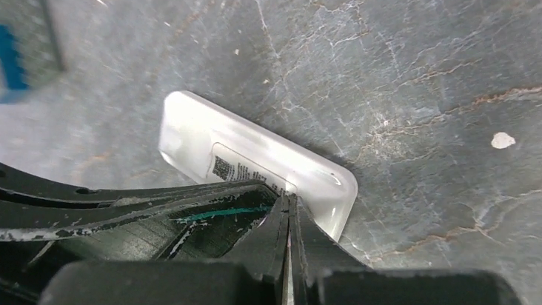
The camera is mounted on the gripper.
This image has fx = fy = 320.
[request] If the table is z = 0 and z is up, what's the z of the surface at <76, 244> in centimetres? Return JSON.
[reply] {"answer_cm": 8.8}
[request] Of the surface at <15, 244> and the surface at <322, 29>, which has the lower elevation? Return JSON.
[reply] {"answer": "surface at <322, 29>"}
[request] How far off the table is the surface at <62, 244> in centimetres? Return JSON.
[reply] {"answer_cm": 9.2}
